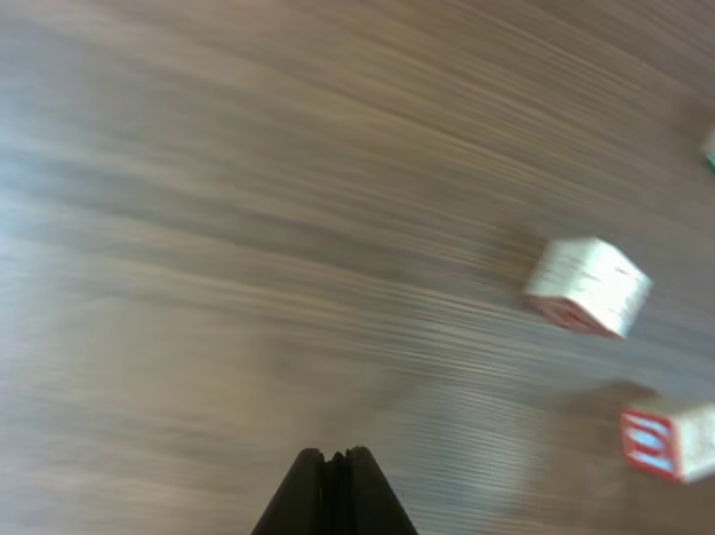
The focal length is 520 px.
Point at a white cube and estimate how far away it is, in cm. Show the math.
Pixel: (588, 288)
Edge pixels: (567, 328), (610, 246)
Apparent size = sqrt((610 - 567)^2 + (328 - 246)^2) = 93 px
Actual size ≈ 4.2 cm
Depth = focal length * actual size / apparent size = 520 * 4.2 / 93 = 23.5 cm
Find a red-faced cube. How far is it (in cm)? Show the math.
Pixel: (675, 428)
Edge pixels: (675, 400), (675, 481)
Apparent size = 481 - 400 = 81 px
Actual size ≈ 3.7 cm
Depth = focal length * actual size / apparent size = 520 * 3.7 / 81 = 23.8 cm
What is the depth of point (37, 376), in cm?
17.5
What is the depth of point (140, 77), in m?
0.18
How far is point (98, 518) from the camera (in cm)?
18.3
